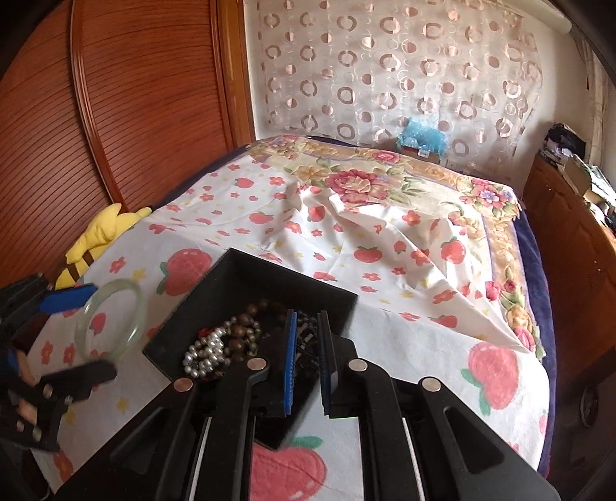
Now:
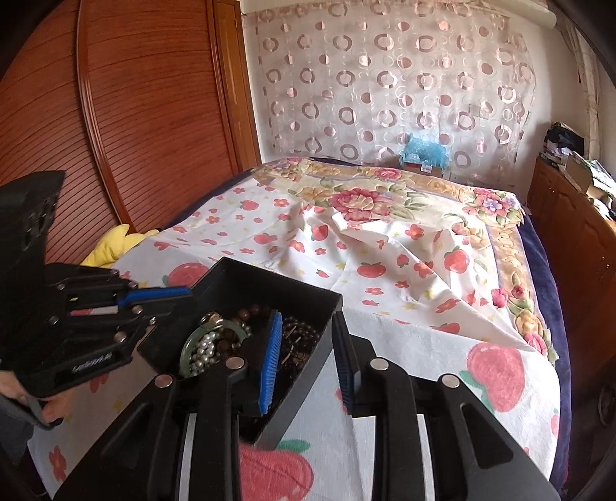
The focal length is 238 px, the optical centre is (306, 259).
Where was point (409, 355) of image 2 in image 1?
[415, 353]
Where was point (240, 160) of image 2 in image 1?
[234, 135]
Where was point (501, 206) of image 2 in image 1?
[498, 199]
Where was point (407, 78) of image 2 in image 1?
[410, 62]
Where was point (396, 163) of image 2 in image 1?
[393, 145]
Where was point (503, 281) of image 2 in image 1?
[496, 274]
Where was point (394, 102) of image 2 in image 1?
[395, 85]
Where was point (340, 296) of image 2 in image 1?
[354, 295]
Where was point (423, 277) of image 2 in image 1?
[420, 265]
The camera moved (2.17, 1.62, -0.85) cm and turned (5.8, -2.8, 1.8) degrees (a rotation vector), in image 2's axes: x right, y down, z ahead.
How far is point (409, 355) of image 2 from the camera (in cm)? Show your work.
Same point in image 1: (415, 353)
Lens distortion: too large to triangulate
Depth ≈ 18.8 cm
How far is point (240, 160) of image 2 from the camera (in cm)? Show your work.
Same point in image 1: (234, 135)
Lens distortion: too large to triangulate
Depth ≈ 124.1 cm
